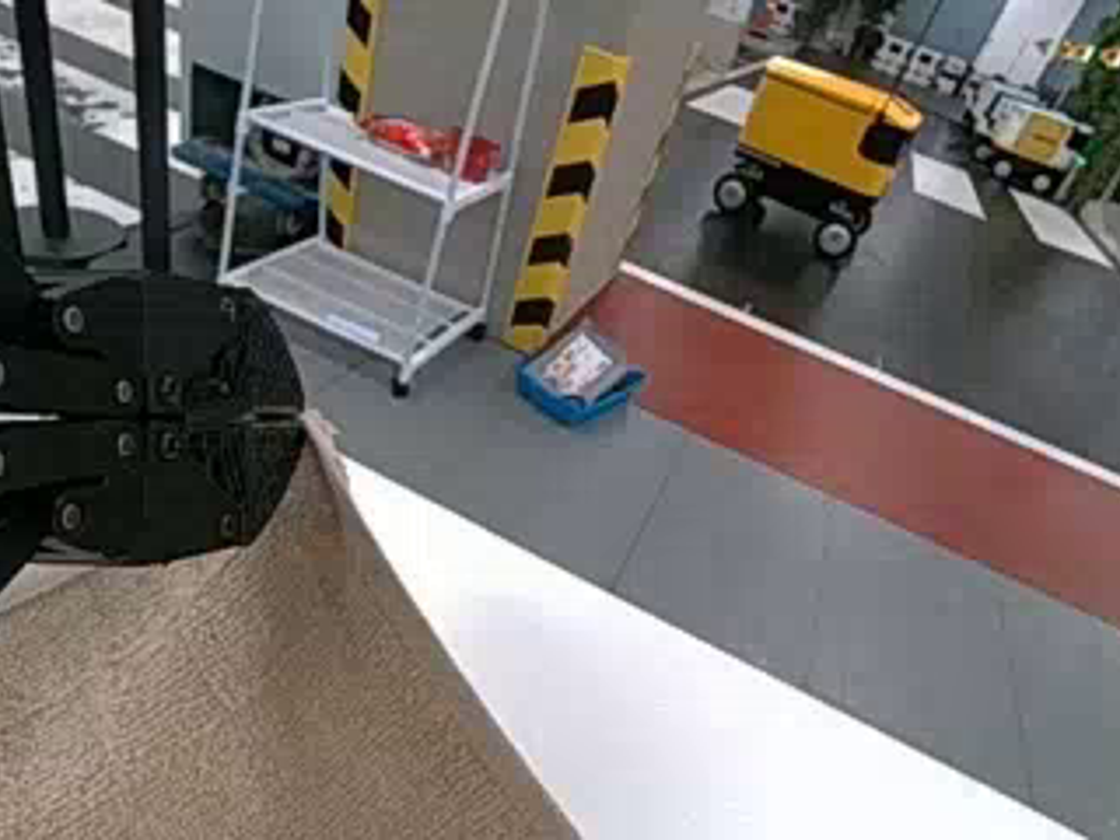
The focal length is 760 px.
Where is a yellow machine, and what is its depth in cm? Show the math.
Pixel: (831, 131)
Edge pixels: (745, 126), (886, 187)
Apparent size = √((886 - 745)² + (187 - 126)²) = 154 px
Real size ≈ 70.3 cm
Depth = focal length · real size / apparent size = 760 · 70.3 / 154 = 346.9 cm
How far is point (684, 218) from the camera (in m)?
3.596
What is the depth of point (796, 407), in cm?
232.0
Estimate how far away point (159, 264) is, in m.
1.846
